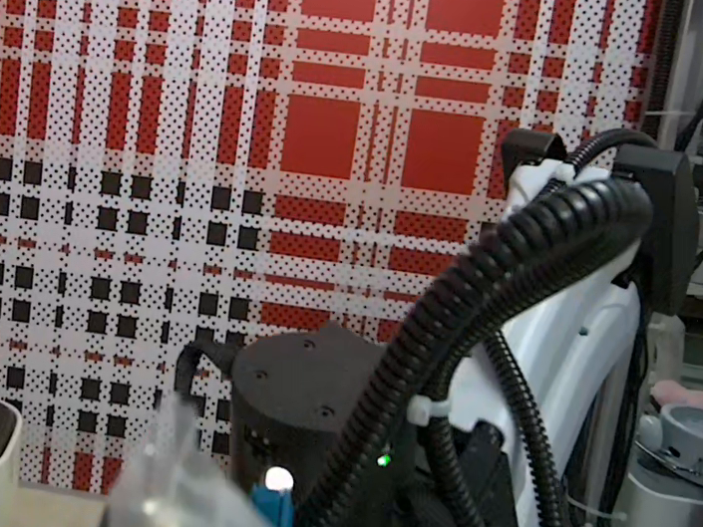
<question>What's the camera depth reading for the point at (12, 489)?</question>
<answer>~53 centimetres</answer>
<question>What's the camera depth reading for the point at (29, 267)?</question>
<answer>~62 centimetres</answer>
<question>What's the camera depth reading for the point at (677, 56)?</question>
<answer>~67 centimetres</answer>
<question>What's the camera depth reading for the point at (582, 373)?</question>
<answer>~44 centimetres</answer>
